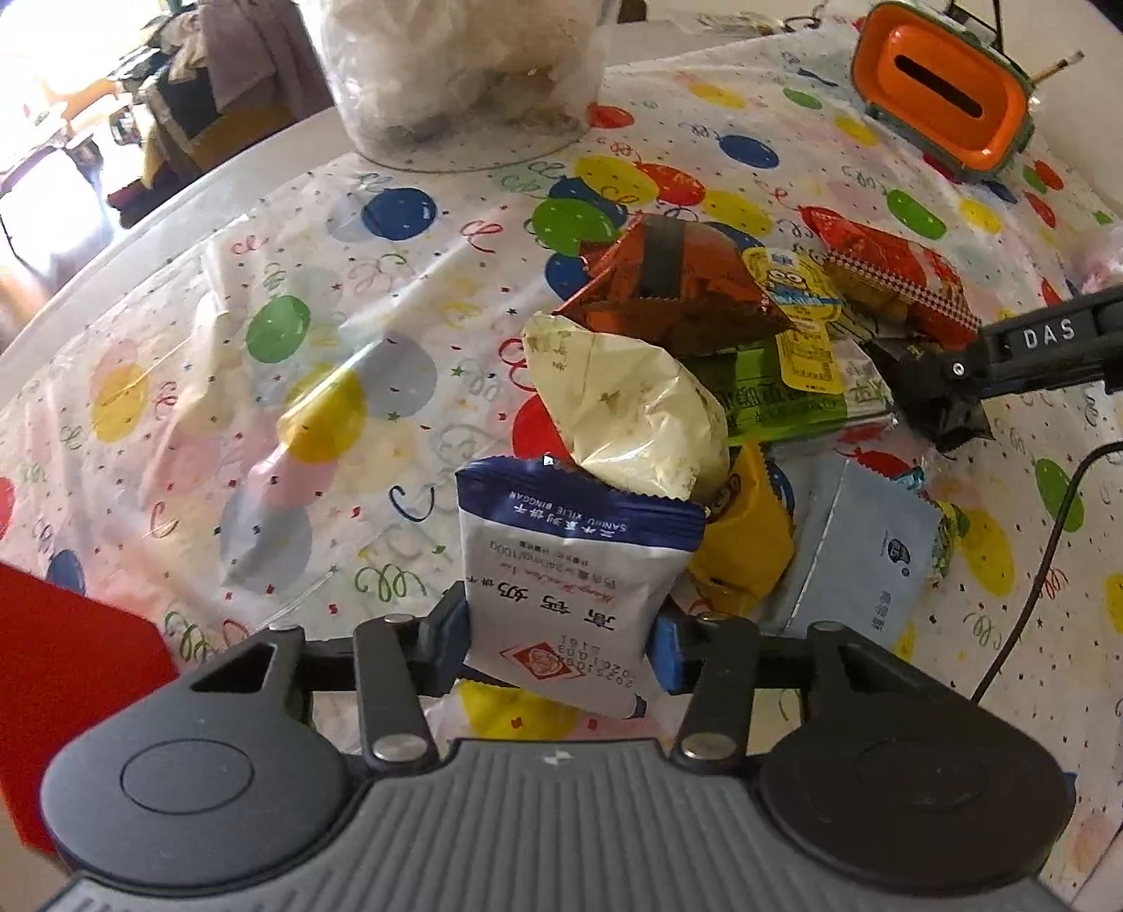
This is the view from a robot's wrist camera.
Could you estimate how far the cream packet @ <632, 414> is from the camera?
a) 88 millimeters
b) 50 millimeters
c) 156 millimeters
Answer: c) 156 millimeters
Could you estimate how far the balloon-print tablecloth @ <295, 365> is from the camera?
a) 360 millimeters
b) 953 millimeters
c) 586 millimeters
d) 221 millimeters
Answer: d) 221 millimeters
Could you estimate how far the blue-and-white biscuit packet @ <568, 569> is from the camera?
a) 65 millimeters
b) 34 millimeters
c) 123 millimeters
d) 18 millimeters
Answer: c) 123 millimeters
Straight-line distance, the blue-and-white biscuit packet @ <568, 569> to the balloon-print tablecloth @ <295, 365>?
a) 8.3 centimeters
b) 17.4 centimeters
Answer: b) 17.4 centimeters
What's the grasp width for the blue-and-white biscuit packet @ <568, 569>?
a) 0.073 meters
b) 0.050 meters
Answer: b) 0.050 meters
